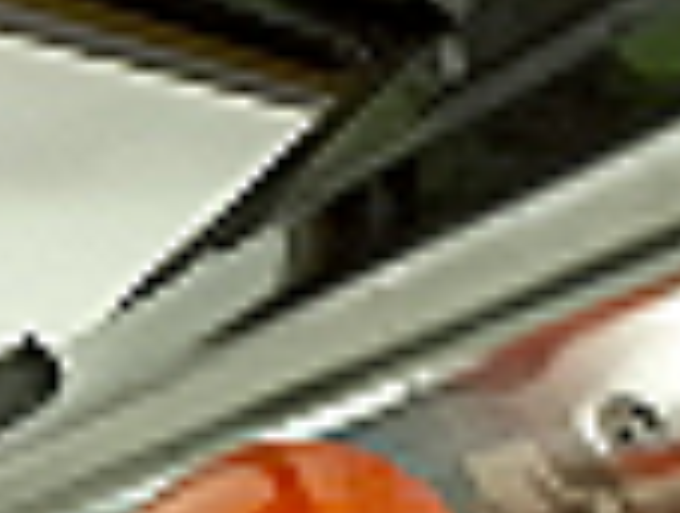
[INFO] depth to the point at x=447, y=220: 208 mm
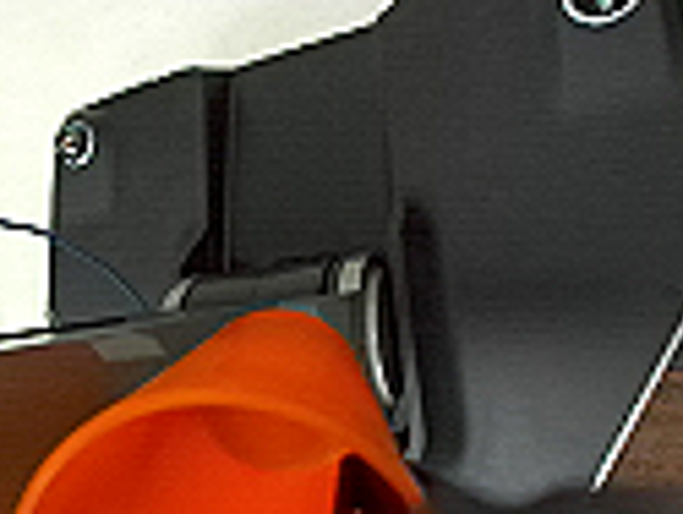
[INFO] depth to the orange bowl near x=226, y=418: 172 mm
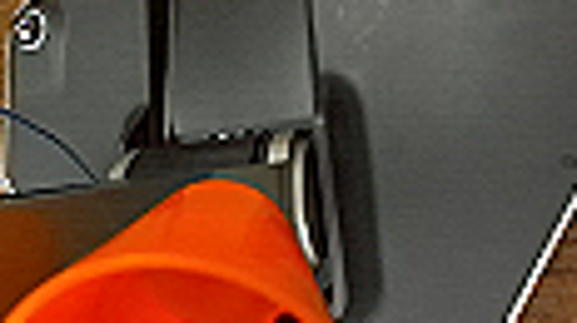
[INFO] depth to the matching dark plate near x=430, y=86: 392 mm
